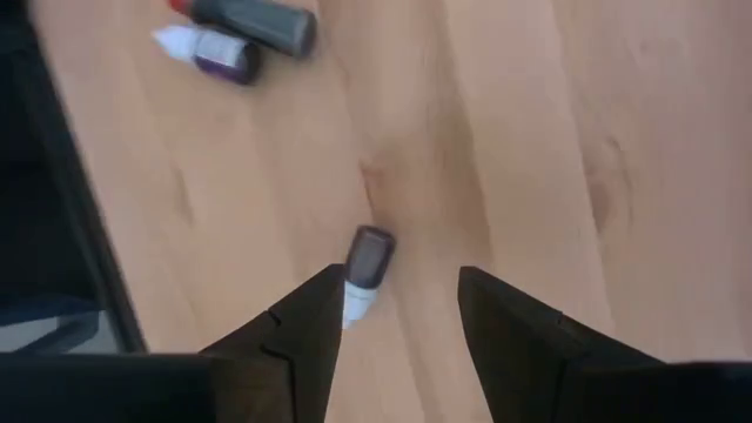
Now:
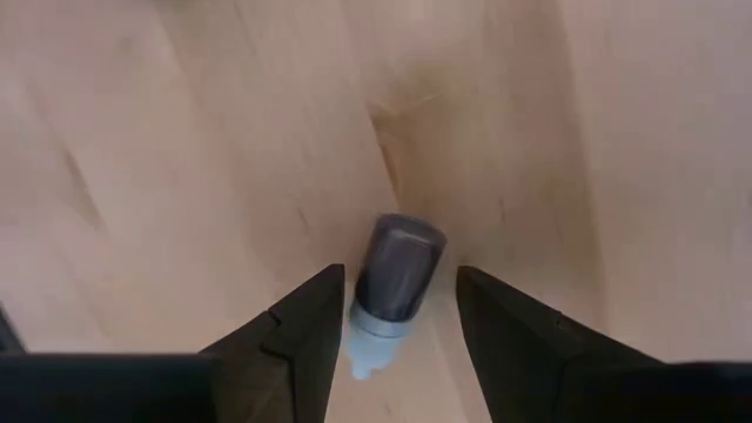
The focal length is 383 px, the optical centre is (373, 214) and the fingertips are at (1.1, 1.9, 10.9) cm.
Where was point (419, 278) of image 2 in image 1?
[378, 261]
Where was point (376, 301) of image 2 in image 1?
[354, 274]
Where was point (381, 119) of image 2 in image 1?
[366, 170]
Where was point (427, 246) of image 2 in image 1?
[383, 242]
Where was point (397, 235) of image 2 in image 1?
[368, 236]
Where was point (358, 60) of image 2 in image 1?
[356, 133]
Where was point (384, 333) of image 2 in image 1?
[360, 296]
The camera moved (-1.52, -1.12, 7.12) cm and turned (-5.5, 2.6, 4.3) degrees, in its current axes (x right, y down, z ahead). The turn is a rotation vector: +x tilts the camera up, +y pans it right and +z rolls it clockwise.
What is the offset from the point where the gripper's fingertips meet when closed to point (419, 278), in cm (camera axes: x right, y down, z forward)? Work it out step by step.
In image 1: (378, 261)
Lens distortion: small
Corrected for the turn = (378, 261) rotated by (5.5, -2.6, -4.3) degrees = (363, 224)
Shift in x = 363 − 419 = -56 px
Pixels from centre = 363 − 373 = -10 px
Depth = (focal length × move right − pixels from centre × move ahead) / shift = (383 × (-1.52) − (-10) × 7.12) / (-56) = (-582.16 − (-71.2)) / (-56) = -510.96 / (-56) = 9.1 cm
Right of the camera = (x − centre x) × depth / focal length = (419 − 373) × 9.1 / 383 = 1.1 cm
Down from the camera = (y − centre y) × depth / focal length = (278 − 214) × 9.1 / 383 = 1.5 cm
From the fingertips = (right, down, depth) − fingertips = (1.1, 1.5, 9.1) − (1.1, 1.9, 10.9) = (0.0, -0.4, -1.8) cm
Would closing now pinch that exact spot? yes
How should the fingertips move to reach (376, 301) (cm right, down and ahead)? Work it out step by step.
In image 1: (354, 274)
Lens distortion: small
Corrected for the turn = (354, 274) rotated by (5.5, -2.6, -4.3) degrees = (340, 239)
Shift in y = 239 − 301 = -62 px
Pixels from centre = 239 − 214 = 25 px
Depth = (focal length × move down − pixels from centre × move ahead) / shift = (383 × (-1.12) − 25 × 7.12) / (-62) = (-428.96 − 178) / (-62) = -606.96 / (-62) = 9.8 cm
Right of the camera = (x − centre x) × depth / focal length = (376 − 373) × 9.8 / 383 = 0.1 cm
Down from the camera = (y − centre y) × depth / focal length = (301 − 214) × 9.8 / 383 = 2.2 cm
From the fingertips = (right, down, depth) − fingertips = (0.1, 2.2, 9.8) − (1.1, 1.9, 10.9) = (-1.0, 0.3, -1.1) cm
Would closing now pinch that exact spot? yes
